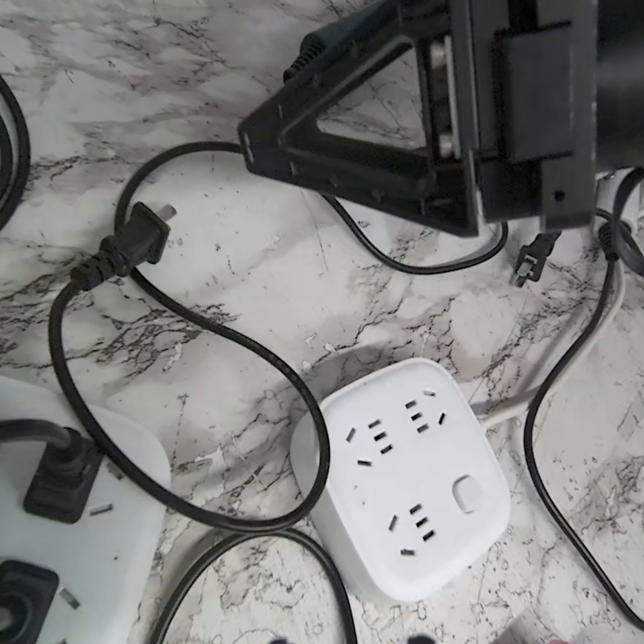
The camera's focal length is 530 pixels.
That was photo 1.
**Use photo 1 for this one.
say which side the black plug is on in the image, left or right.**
Left.

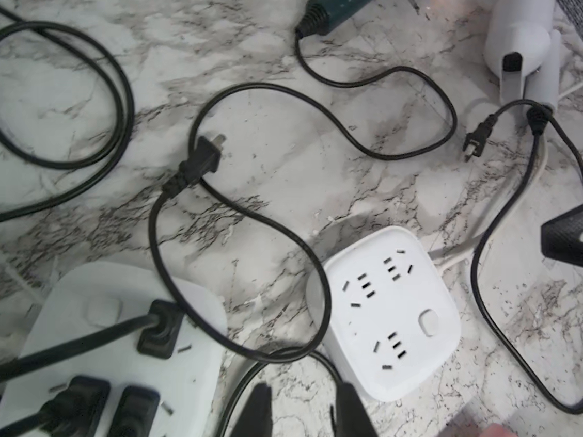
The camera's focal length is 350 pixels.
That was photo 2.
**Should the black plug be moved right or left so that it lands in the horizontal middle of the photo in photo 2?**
Right.

